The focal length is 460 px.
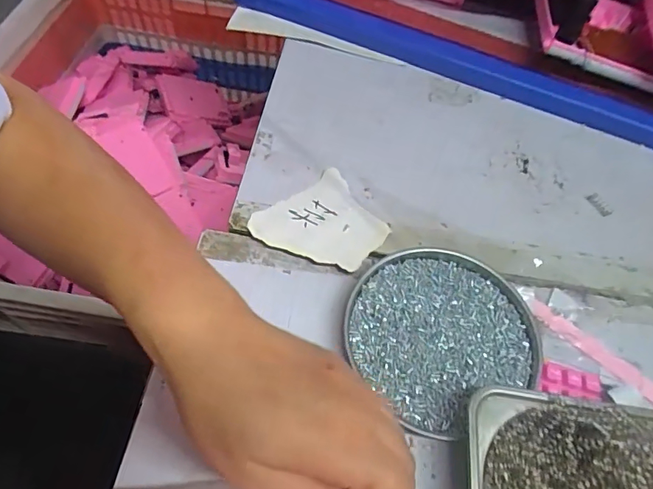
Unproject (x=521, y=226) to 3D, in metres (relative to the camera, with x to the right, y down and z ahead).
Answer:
(0.168, -0.016, 0.393)

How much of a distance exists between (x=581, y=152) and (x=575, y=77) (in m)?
0.080

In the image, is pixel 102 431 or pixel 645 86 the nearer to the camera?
pixel 102 431

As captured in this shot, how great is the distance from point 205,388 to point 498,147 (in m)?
0.365

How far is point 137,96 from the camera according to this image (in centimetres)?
100.7

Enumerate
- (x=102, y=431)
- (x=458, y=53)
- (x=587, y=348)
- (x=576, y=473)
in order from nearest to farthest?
(x=576, y=473) < (x=587, y=348) < (x=102, y=431) < (x=458, y=53)

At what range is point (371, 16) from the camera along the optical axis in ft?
1.665

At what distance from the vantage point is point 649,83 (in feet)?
1.481

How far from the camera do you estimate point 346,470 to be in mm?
195

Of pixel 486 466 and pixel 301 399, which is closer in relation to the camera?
pixel 301 399

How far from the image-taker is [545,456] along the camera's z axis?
10.42 inches

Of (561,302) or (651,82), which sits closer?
(561,302)

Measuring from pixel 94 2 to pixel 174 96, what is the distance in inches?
12.05

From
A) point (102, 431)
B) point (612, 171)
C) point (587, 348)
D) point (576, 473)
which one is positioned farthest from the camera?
point (612, 171)

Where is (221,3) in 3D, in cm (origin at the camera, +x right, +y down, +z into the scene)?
(-24.2, -55.7, 105.0)

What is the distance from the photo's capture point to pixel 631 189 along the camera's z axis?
0.425 meters

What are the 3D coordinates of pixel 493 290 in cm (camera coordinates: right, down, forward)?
(12.8, 3.5, 34.9)

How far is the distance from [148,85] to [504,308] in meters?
1.011

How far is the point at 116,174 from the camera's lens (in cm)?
28.3

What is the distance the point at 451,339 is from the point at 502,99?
290 millimetres

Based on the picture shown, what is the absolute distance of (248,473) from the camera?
0.629 ft

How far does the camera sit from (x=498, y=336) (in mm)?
334

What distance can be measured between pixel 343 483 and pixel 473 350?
6.62 inches
